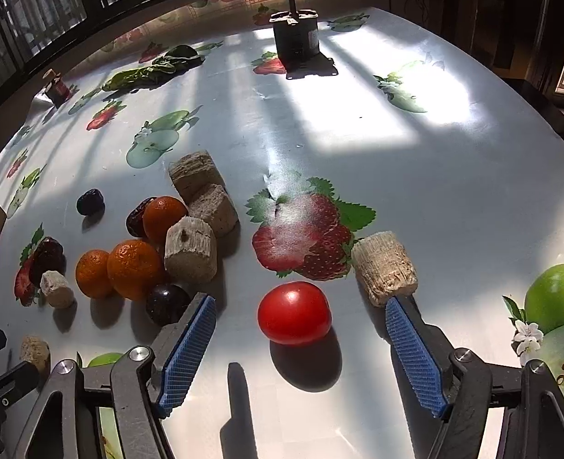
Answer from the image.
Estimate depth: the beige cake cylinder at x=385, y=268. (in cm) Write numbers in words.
Eleven centimetres
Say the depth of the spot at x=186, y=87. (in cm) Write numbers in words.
Thirty-one centimetres
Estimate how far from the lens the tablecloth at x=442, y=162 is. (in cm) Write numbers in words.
Seventeen centimetres
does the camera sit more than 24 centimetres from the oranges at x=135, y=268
Nope
